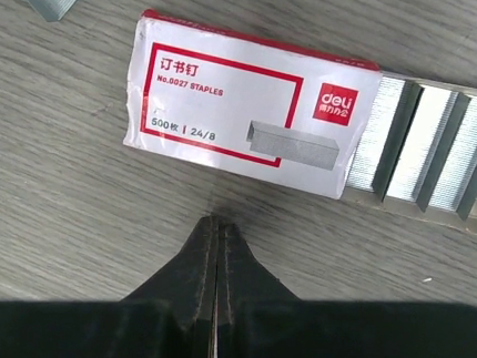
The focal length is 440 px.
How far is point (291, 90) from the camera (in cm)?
11.8
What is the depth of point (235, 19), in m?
0.125
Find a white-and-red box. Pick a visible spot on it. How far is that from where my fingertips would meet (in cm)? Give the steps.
Where the fingertips would meet: pixel (217, 232), depth ≈ 14.9 cm
White-and-red box: pixel (203, 81), depth ≈ 12.0 cm
Ahead = object depth − fingertip depth = 12.0 − 14.9 = -2.9 cm
Right of the fingertips ≈ -0.3 cm
Down from the fingertips ≈ -4.5 cm
Total distance = √(ahead² + right² + down²) = √((-2.9)² + (-0.3)² + (-4.5)²) = 5.4 cm
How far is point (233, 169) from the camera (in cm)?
12.9
